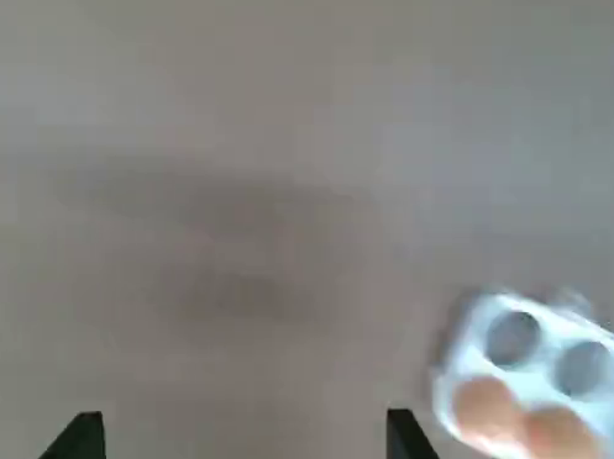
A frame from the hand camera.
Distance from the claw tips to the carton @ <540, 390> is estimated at 241 mm.
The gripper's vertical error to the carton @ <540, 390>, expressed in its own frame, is 58 mm down.
